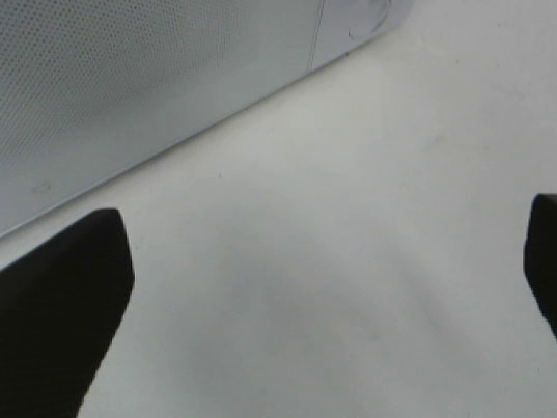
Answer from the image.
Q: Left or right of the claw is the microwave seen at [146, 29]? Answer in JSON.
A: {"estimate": "left"}
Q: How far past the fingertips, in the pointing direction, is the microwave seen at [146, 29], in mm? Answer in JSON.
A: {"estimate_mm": 112}
